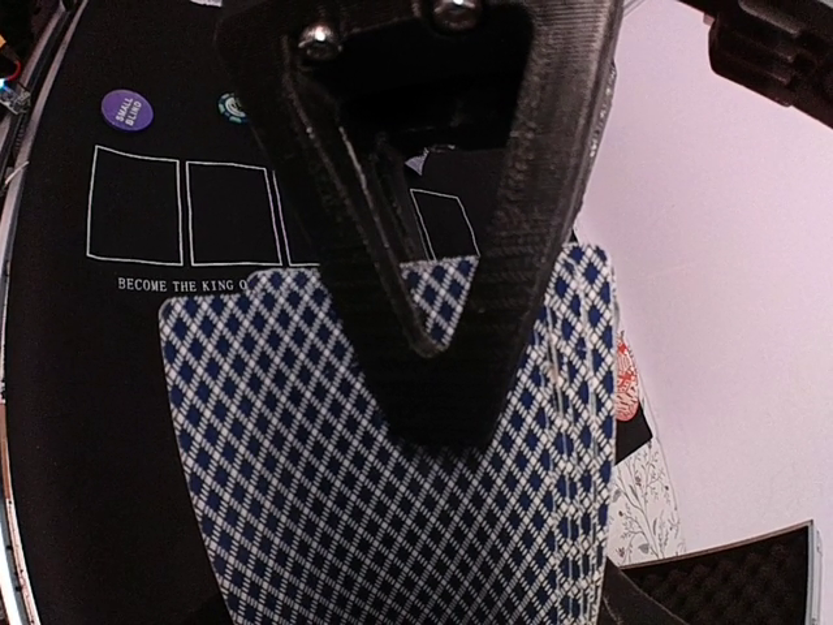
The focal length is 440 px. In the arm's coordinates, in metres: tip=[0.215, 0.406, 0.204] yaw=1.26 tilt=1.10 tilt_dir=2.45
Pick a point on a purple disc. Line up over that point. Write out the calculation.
Purple disc: at (125, 110)
Spot straight below the gripper: (425, 537)
Error right in the picture ≈ -0.161 m
Error up in the picture ≈ 0.279 m
Picture right, in the arm's axes = (cos(yaw), sin(yaw)) = (cos(1.26), sin(1.26)) = (0.306, 0.952)
Picture up, in the arm's axes = (-sin(yaw), cos(yaw)) = (-0.952, 0.306)
Move = error right × picture right + error up × picture up = -0.161 × (0.306, 0.952) + 0.279 × (-0.952, 0.306) = (-0.315, -0.068) m
Target = tip + move = (0.215, 0.406) + (-0.315, -0.068) = (-0.100, 0.338) m
Distance to move = √((-0.315)² + (-0.068)²) = 0.322 m
Lined up already (within 0.02 m)? 0.322 ≥ 0.02, so no
